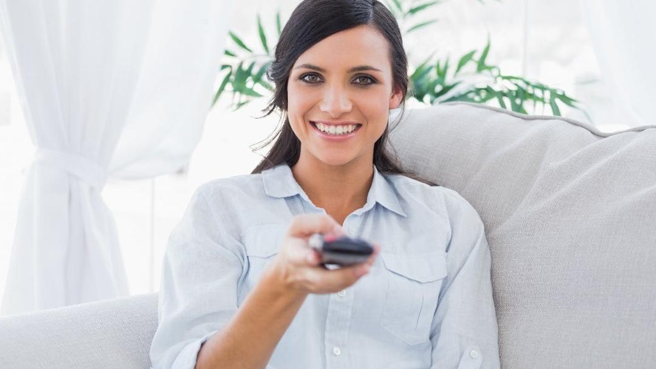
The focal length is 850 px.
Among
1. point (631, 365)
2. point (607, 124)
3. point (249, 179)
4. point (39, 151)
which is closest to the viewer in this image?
point (631, 365)

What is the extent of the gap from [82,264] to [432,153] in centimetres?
95

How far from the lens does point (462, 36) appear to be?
295 centimetres

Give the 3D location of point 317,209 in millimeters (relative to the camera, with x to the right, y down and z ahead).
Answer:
(-19, 44, 1535)

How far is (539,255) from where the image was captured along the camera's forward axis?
1.43 meters

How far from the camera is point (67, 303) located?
208 centimetres

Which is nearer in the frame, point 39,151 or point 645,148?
point 645,148

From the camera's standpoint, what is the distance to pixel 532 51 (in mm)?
2884

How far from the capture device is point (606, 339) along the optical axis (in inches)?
51.1

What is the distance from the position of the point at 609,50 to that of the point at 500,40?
650 mm

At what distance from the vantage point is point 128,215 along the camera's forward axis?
303cm

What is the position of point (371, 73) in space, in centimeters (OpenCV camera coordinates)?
(7, -19, 147)

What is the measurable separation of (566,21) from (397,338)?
176 cm

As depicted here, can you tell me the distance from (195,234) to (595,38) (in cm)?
138

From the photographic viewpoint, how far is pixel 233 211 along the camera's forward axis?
1.47m

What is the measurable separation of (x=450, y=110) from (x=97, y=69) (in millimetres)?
863

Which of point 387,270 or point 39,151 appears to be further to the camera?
point 39,151

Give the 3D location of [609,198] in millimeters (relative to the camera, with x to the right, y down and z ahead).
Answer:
(467, 23, 1408)

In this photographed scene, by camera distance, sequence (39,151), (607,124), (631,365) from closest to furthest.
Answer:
(631,365) → (39,151) → (607,124)

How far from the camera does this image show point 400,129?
1768mm

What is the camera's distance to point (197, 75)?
91.9 inches

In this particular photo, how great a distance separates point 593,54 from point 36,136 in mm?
1805

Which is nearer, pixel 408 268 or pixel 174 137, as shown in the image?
pixel 408 268
